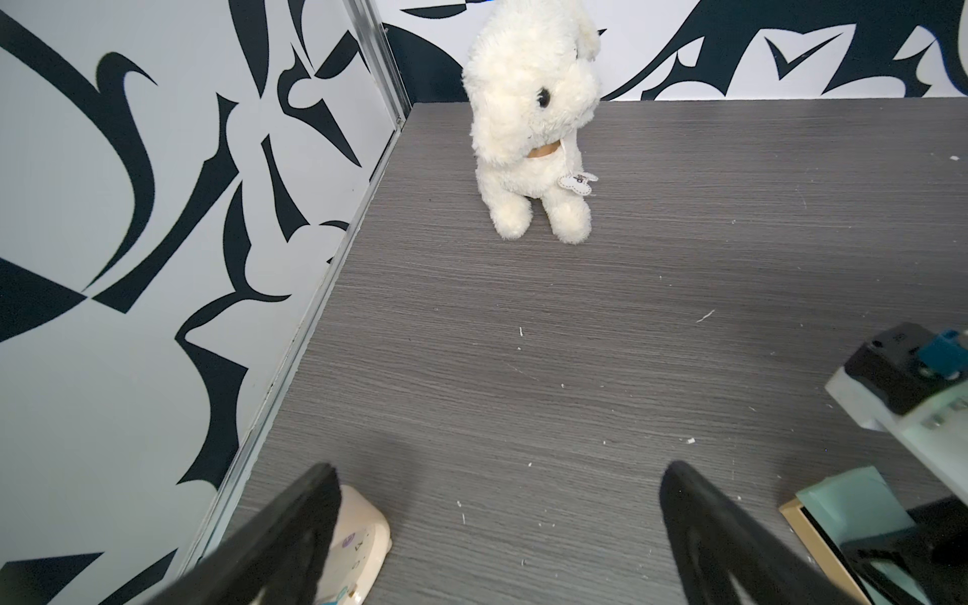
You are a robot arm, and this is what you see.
Tell me how far into the scene the small cream gadget located at <361, 544> sits, measured from the camera.

9.8 inches.

Which way and how far, horizontally and vertically, to line the fingers up with the small cream gadget located at <361, 544>?

3.8 inches to the left and 7.1 inches down.

